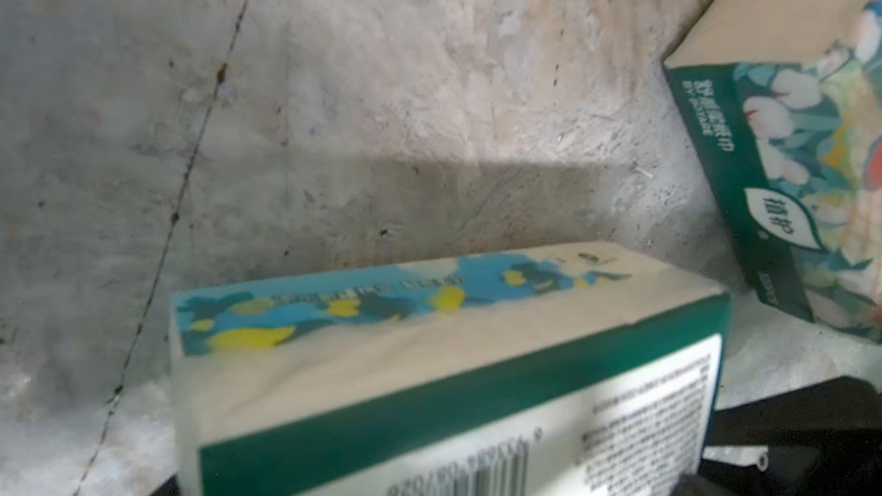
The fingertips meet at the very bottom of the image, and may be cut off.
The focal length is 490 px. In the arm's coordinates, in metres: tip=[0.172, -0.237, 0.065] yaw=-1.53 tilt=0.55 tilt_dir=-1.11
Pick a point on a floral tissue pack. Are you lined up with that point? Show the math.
Floral tissue pack: pixel (822, 75)
Going straight down, the gripper lands at: (436, 490)
Error right in the image: about 0.128 m
Error up in the image: about 0.074 m
Image right, in the arm's axes = (cos(yaw), sin(yaw)) = (cos(-1.53), sin(-1.53)) = (0.041, -0.999)
Image up, in the arm's axes = (-sin(yaw), cos(yaw)) = (0.999, 0.041)
Move = error right * image right + error up * image up = 0.128 * (0.041, -0.999) + 0.074 * (0.999, 0.041) = (0.079, -0.125) m
Target = tip + move = (0.172, -0.237) + (0.079, -0.125) = (0.251, -0.362) m
Distance to move = sqrt(0.079^2 + (-0.125)^2) = 0.148 m
Lined up (within 0.02 m)? 0.148 >= 0.02, so no
